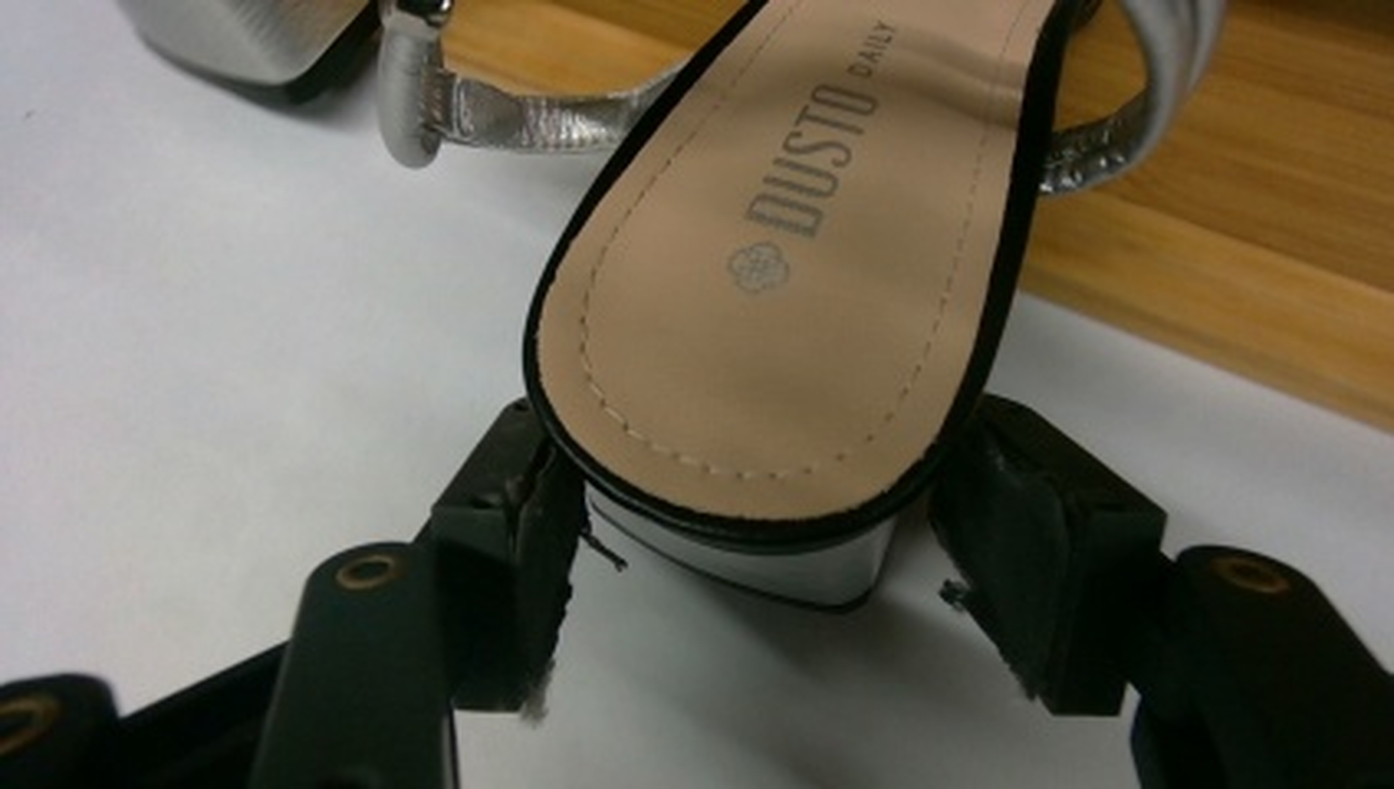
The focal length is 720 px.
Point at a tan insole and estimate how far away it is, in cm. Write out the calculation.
Location: (761, 307)
Endpoints: (607, 197), (989, 282)
Span in pixels = sqrt((989 - 607)^2 + (282 - 197)^2) = 391 px
True span: about 4.4 cm
Depth = focal length * true span / span in pixels = 720 * 4.4 / 391 = 8.1 cm
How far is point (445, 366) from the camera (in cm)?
14.4
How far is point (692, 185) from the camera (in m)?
0.085
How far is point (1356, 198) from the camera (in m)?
0.133
